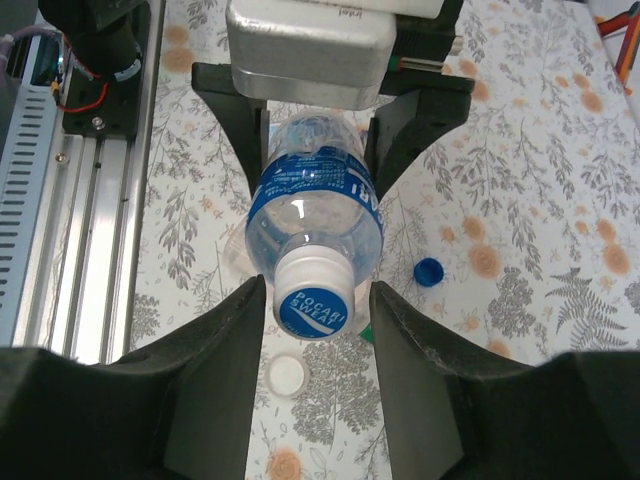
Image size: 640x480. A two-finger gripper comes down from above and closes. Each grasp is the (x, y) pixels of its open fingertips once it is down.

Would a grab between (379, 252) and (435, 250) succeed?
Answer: No

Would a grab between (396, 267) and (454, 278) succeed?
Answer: Yes

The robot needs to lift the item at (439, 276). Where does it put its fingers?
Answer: [[413, 253], [439, 293]]

